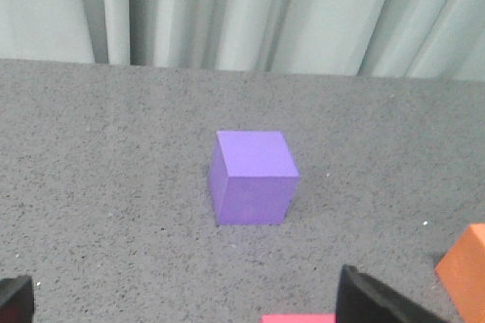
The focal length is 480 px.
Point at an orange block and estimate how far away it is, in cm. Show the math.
Pixel: (465, 270)
Opposite edges: (464, 231), (464, 322)
Size in the image = 322 - 231 = 91 px
Actual size ≈ 7.1 cm
Depth = focal length · actual size / size in the image = 480 · 7.1 / 91 = 37.5 cm
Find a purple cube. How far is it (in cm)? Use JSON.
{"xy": [253, 175], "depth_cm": 39.0}
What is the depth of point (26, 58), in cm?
59.5
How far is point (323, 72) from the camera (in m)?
0.647
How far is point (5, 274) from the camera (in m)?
0.370
